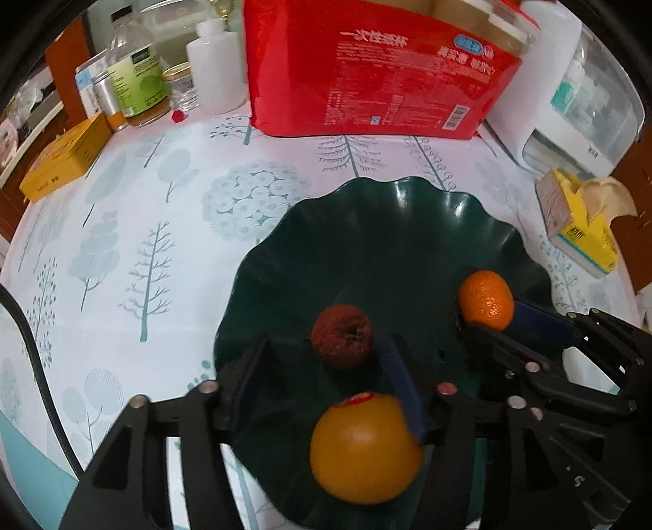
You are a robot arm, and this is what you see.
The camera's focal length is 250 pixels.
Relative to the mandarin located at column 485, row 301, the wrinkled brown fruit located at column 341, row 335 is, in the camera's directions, 3 inches left, 1 inch down and 0 inches back.
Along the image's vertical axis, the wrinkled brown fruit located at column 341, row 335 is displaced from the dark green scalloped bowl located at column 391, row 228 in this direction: down.
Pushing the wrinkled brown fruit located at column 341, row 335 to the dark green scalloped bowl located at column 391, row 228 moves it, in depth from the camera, farther
